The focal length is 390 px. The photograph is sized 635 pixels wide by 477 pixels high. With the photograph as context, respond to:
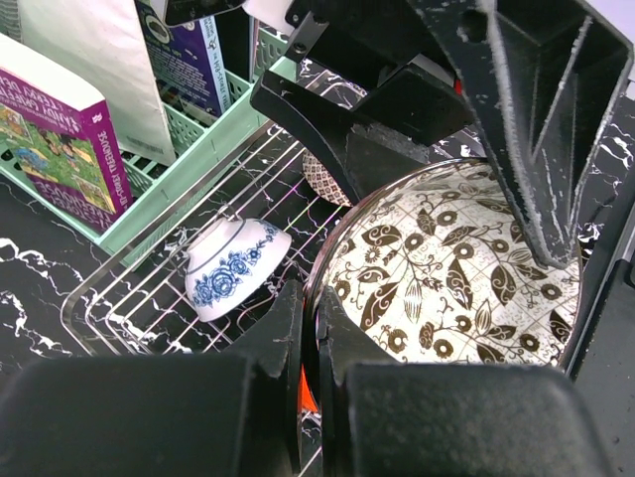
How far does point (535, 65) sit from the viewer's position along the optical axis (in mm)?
128

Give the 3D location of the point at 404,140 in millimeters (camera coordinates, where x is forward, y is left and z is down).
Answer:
(204, -45, -54)

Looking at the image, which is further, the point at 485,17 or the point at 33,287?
the point at 33,287

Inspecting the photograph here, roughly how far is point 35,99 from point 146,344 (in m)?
0.256

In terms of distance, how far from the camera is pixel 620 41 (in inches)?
5.03

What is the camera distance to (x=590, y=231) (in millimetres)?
511

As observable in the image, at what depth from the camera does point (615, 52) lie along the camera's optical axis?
130 mm

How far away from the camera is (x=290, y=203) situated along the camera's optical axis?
1.625ft

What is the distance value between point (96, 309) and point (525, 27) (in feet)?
1.522

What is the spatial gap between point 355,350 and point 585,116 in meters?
0.119

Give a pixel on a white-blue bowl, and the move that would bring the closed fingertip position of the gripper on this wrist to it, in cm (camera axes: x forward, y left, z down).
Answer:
(230,266), offset (18.0, 7.3, 0.2)

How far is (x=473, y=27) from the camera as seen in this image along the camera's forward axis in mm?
110

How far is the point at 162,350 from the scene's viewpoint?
419 millimetres

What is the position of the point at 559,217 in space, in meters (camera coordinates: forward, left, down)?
(0.127, -0.080, -0.008)

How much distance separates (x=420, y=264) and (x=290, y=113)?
0.092 metres

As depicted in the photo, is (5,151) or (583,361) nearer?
(5,151)

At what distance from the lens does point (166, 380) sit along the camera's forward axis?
3.3 centimetres

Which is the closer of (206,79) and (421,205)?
(421,205)
